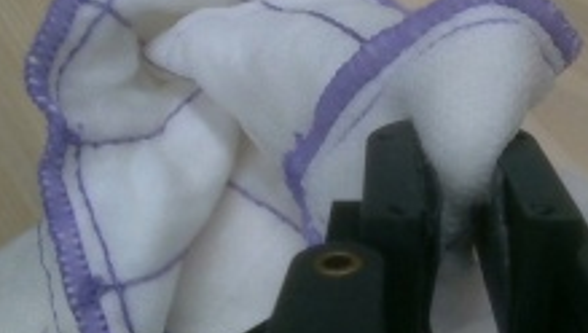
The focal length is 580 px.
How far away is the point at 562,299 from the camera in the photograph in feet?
0.234

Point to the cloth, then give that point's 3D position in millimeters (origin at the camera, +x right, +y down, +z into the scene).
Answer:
(173, 140), at (-34, -8, 176)

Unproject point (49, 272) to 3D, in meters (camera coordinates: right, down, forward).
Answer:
(-0.067, 0.029, 0.177)

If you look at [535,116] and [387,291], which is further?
[535,116]

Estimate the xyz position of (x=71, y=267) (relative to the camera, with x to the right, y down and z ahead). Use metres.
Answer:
(-0.058, 0.026, 0.167)

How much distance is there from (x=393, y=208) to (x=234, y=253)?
0.312 feet

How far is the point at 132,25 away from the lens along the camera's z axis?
0.598 feet

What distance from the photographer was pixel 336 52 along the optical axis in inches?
4.93

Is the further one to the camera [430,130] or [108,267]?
[108,267]

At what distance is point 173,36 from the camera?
0.578 ft

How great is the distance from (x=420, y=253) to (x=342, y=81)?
52 mm

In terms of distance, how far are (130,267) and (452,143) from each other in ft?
0.333

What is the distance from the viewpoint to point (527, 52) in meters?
0.094

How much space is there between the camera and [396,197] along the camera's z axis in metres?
0.079

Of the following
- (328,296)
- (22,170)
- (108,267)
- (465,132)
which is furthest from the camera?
(22,170)

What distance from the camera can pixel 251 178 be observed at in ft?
0.566

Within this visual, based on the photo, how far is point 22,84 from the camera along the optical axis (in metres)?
0.241
